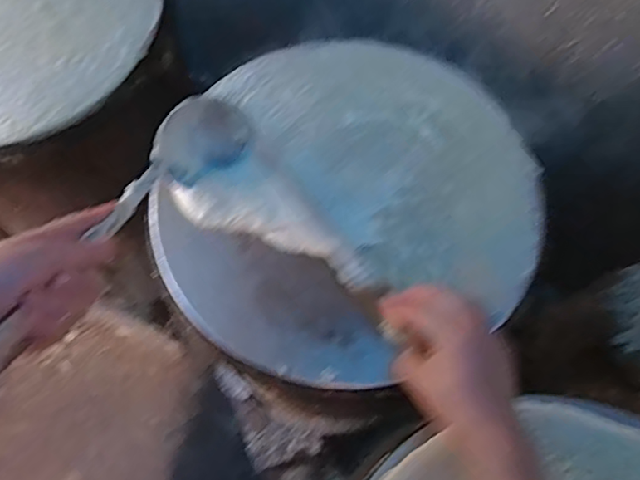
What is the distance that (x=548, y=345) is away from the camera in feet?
2.88

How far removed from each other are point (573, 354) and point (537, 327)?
126 millimetres

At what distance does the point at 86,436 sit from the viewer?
1.21 metres

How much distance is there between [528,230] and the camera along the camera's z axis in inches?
20.87

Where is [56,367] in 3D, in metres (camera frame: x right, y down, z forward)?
(-0.637, 0.308, 1.270)

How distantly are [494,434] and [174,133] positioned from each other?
35.2cm

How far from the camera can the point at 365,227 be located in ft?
1.68

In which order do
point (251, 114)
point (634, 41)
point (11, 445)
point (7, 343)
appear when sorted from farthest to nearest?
point (11, 445) → point (634, 41) → point (251, 114) → point (7, 343)

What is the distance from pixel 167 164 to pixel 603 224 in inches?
34.39

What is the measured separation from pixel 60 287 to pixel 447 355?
10.91 inches

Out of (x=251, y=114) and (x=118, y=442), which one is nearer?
(x=251, y=114)

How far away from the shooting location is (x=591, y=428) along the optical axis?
18.00 inches

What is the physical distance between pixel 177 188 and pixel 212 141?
0.184 ft

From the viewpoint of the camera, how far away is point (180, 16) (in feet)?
3.06

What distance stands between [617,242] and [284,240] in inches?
30.61

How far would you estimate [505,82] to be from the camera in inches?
35.21

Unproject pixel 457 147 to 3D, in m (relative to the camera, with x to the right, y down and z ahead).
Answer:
(0.137, -0.093, 0.557)

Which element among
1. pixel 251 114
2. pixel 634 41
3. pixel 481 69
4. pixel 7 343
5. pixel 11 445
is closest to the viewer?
pixel 7 343

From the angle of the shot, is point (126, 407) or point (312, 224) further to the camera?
point (126, 407)

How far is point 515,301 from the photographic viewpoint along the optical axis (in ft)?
1.63

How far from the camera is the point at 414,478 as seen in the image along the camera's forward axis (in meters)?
0.43

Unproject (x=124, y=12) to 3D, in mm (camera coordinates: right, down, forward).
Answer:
(-227, -264, 616)

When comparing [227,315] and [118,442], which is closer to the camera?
[227,315]
